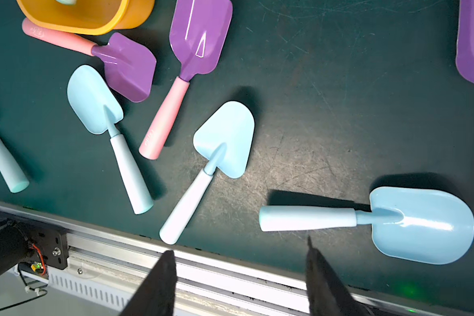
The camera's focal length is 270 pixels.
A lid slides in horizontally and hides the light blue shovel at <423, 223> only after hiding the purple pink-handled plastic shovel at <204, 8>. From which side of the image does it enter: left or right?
left
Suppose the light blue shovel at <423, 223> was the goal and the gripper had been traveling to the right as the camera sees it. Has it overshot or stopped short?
stopped short
